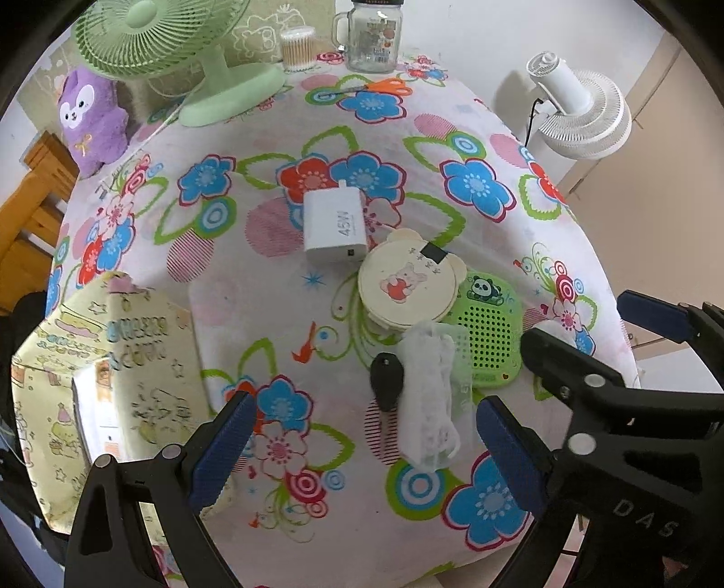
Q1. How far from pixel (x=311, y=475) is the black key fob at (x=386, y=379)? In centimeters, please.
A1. Somewhere around 9.0 cm.

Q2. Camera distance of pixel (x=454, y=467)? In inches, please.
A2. Somewhere near 7.0 in.

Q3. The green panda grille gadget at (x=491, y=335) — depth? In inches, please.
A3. The green panda grille gadget at (x=491, y=335) sits about 7.8 in away.

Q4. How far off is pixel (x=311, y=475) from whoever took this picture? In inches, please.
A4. That's 6.8 in.

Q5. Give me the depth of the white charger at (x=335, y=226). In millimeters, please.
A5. Maybe 195 mm.

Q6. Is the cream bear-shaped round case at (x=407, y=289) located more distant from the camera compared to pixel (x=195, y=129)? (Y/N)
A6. N.

